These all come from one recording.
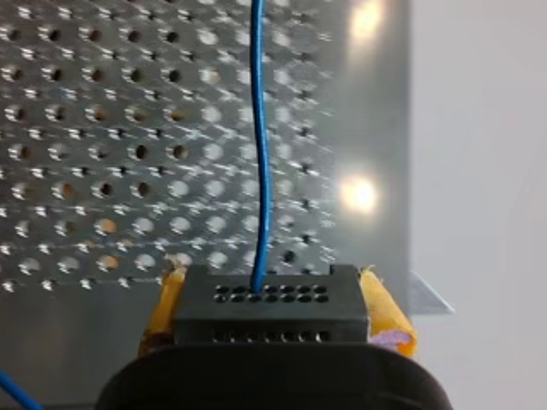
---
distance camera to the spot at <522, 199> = 0.321 meters.
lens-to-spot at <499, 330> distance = 0.329 meters.
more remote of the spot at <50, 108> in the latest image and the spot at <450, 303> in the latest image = The spot at <450, 303> in the latest image.
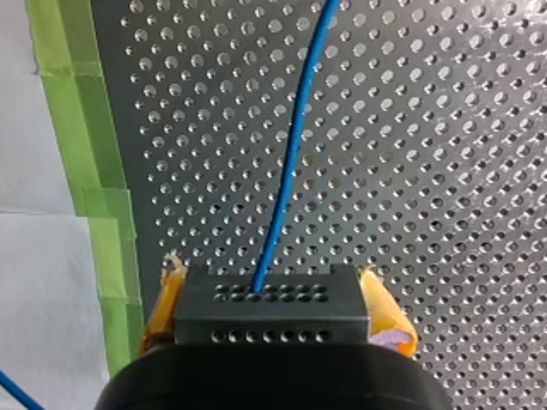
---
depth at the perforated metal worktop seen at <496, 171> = 0.402 meters.
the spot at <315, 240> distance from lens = 0.436 meters.
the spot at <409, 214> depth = 0.421 meters.
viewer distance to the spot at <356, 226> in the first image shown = 0.295 meters.
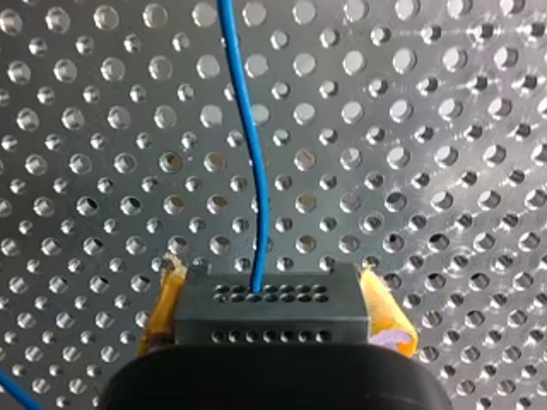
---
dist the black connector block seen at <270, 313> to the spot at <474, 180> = 0.154 meters.
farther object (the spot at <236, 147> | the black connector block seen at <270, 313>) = The spot at <236, 147>.
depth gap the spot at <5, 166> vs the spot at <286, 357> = 0.149 meters.
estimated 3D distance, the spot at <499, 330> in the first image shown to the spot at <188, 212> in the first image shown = 0.210 meters.
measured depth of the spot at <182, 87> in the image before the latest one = 0.396 meters.
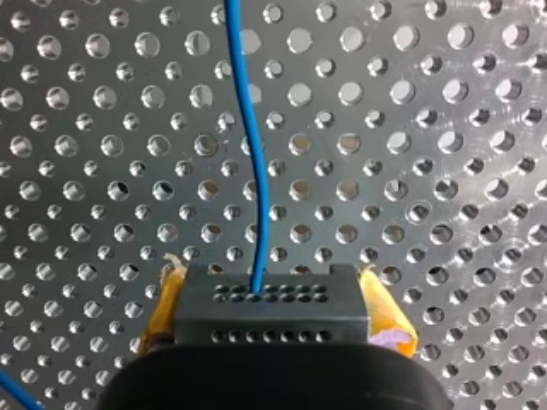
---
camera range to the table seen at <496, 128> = 0.208 meters.
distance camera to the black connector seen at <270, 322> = 0.105 meters.
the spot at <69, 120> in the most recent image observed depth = 0.216 meters.
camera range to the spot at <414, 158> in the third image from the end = 0.403 meters.
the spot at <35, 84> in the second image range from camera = 0.406 meters.
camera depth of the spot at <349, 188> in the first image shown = 0.293 meters.
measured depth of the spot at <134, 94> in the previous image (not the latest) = 0.220 meters.
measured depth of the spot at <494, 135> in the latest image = 0.212 meters.
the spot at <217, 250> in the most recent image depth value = 0.232 meters.
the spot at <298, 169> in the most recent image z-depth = 0.218 meters.
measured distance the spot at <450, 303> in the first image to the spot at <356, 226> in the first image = 0.084 meters.
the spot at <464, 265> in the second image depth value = 0.434 meters.
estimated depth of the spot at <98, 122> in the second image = 0.412 meters.
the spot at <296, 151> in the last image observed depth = 0.218 meters.
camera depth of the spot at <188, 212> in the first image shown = 0.281 meters.
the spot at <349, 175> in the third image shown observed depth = 0.228 meters.
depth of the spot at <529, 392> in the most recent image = 0.248 meters.
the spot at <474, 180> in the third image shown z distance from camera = 0.229 meters.
